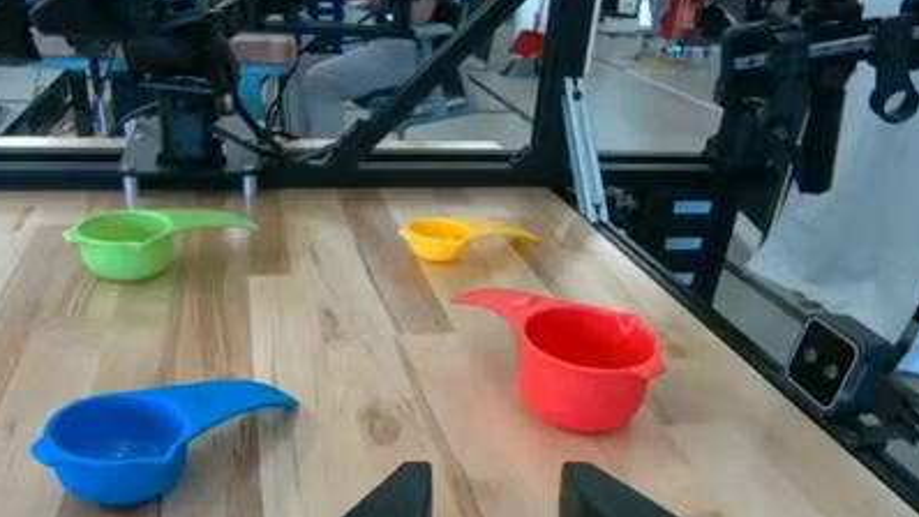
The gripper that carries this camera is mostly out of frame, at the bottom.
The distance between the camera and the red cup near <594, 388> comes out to thirty-nine centimetres.
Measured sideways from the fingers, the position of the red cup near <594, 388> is seven centimetres right.
